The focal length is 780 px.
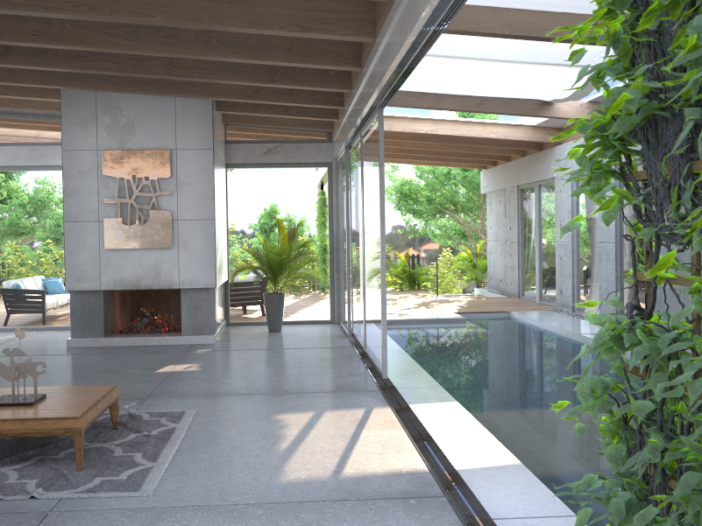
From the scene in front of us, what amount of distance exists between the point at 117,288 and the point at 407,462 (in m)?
6.68

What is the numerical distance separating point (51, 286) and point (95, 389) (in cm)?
754

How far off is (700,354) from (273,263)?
10619mm

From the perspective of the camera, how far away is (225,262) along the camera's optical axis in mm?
12355

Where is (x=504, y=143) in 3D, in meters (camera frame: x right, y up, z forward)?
(3.07, 2.41, 15.63)

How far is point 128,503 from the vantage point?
4263 millimetres

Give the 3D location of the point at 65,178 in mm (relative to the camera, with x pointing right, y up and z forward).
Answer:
(-3880, 1155, 10454)

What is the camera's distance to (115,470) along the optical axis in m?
4.84

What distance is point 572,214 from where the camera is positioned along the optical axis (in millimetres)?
13934

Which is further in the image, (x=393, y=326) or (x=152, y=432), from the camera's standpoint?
(x=393, y=326)

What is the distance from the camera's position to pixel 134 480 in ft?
15.2

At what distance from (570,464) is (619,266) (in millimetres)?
7611

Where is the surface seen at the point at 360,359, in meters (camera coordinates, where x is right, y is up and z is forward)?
(0.11, -1.14, 9.23)

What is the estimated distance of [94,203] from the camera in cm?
1050

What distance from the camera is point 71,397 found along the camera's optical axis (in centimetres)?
542

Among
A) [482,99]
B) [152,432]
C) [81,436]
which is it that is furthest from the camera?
[482,99]

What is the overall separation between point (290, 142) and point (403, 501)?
924 centimetres

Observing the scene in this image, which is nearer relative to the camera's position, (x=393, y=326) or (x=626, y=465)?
(x=626, y=465)

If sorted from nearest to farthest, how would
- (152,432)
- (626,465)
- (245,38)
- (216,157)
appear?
(626,465)
(152,432)
(245,38)
(216,157)

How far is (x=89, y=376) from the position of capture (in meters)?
8.22

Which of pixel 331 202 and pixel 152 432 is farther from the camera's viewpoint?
pixel 331 202

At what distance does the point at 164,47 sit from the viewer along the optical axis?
7.62 metres

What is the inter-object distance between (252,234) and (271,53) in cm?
542
